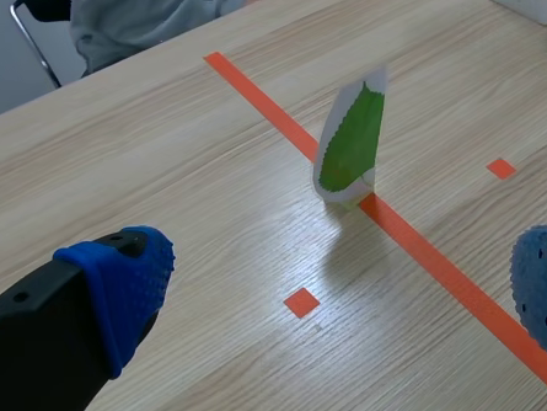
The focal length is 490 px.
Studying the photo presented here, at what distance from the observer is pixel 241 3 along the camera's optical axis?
793mm

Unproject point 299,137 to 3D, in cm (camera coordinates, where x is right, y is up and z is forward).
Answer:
(2.6, 6.6, 47.2)

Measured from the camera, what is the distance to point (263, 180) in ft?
1.452

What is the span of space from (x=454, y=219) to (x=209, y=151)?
0.772 feet

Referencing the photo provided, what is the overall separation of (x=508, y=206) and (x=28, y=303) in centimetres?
39.1

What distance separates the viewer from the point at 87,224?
43.4cm

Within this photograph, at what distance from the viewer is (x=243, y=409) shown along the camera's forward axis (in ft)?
1.034

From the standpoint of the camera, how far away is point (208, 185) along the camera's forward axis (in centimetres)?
44.6

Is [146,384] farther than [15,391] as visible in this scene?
Yes

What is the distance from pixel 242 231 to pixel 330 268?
8.2 cm

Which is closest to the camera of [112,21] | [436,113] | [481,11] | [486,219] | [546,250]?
[546,250]

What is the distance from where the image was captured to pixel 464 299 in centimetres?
34.3

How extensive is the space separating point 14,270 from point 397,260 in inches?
12.47

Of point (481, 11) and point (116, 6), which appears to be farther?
point (116, 6)

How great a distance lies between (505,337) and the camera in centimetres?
32.1

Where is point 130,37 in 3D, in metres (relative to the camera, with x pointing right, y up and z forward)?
(-0.207, 0.244, 0.728)

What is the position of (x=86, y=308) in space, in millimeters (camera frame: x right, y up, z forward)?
(-34, -19, 90)

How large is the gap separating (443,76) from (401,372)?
32.6 cm

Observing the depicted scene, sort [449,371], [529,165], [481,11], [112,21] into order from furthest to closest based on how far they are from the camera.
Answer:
[112,21] → [481,11] → [529,165] → [449,371]

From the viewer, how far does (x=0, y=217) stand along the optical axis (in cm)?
45.3

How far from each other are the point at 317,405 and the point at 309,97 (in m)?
0.314

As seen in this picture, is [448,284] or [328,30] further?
[328,30]

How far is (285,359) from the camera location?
0.332 metres
